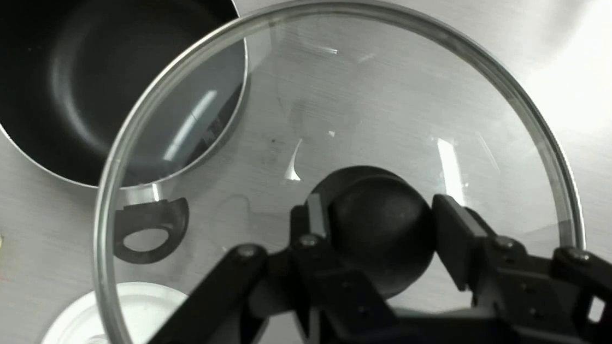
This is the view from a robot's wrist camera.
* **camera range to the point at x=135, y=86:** 46.6 centimetres
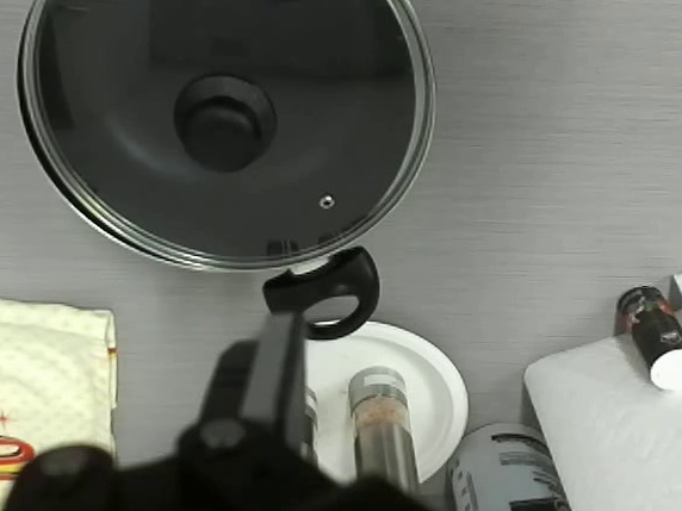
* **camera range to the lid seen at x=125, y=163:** 56.6 centimetres
